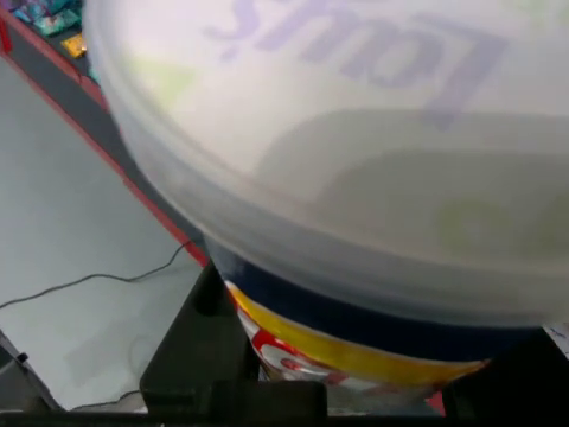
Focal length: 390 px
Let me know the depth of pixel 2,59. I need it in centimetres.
193.4
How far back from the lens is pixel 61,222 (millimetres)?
1446
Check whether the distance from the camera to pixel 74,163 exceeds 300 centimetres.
nope
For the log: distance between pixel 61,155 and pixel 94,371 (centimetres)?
86.8
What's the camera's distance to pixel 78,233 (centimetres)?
141.6
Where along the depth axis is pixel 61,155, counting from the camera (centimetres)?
159.7
